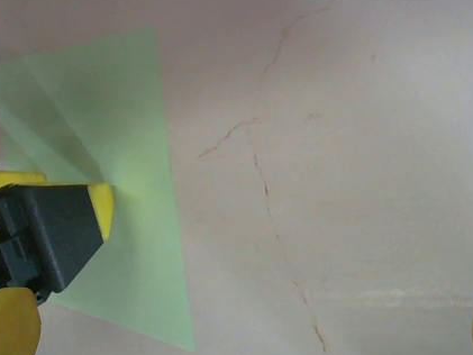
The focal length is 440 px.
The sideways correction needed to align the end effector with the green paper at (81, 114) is 11.6 centimeters left.
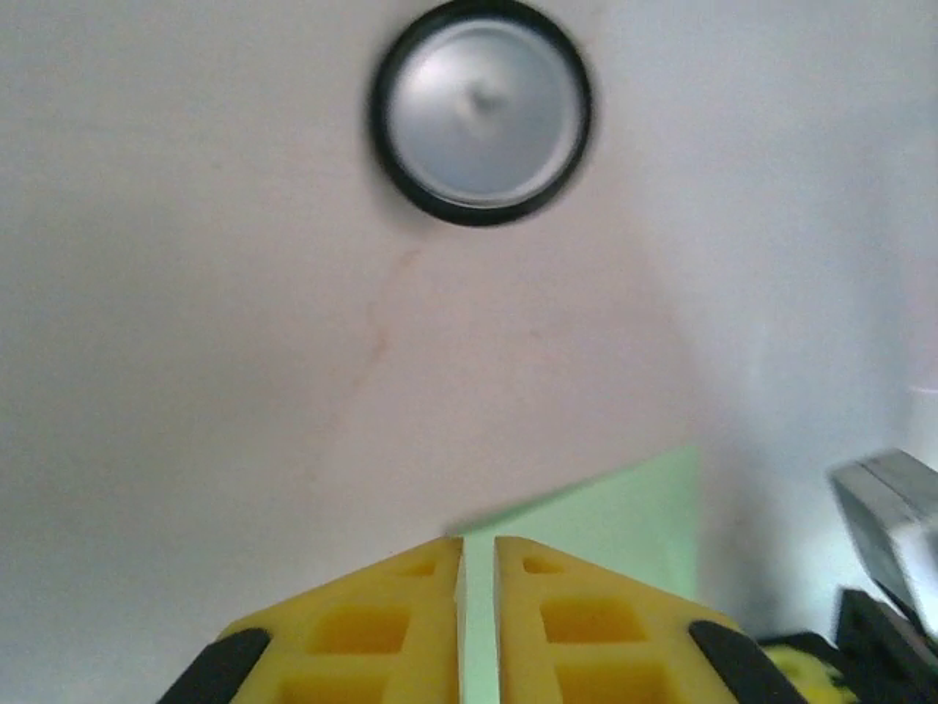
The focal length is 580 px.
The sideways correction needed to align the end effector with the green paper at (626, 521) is 4.6 centimeters right.
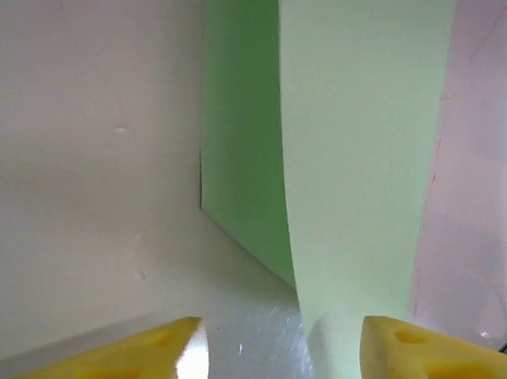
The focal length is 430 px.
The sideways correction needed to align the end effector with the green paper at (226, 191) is 1.4 centimeters left.
